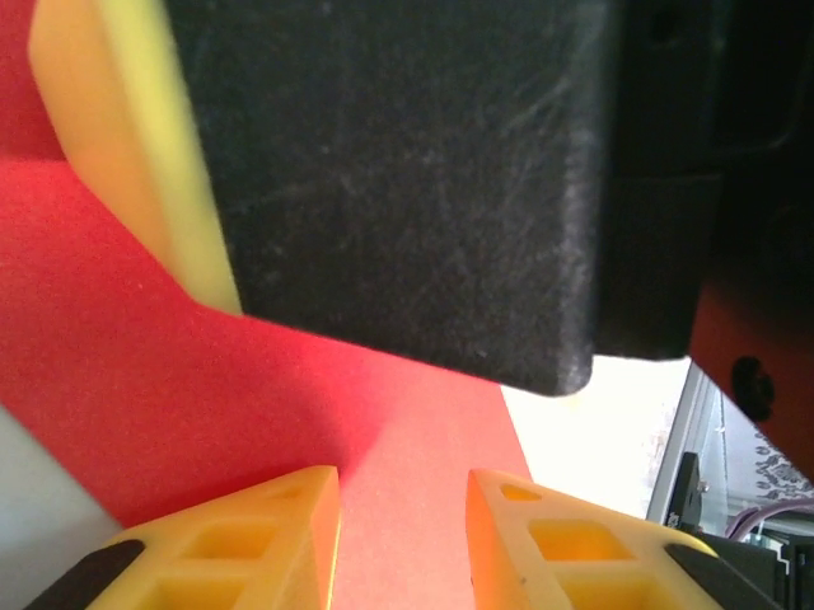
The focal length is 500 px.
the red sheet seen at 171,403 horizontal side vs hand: left
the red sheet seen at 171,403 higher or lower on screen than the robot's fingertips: higher
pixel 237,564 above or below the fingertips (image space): below
